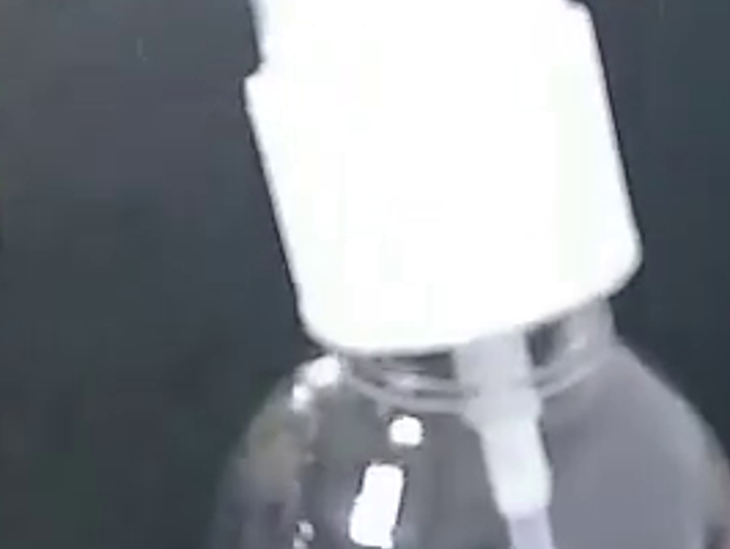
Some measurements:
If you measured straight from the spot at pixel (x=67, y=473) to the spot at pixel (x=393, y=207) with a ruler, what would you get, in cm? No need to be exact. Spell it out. Twenty centimetres.
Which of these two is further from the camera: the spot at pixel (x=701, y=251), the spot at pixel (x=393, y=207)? The spot at pixel (x=701, y=251).
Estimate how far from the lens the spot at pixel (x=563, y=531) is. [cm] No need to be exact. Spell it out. Ten centimetres.
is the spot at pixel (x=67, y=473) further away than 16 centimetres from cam Yes.
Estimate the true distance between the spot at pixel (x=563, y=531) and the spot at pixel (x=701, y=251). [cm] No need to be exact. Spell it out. Twenty centimetres.
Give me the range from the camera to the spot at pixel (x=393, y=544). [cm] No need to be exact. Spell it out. Ten centimetres.
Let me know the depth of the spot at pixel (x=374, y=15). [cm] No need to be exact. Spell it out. Eight centimetres.
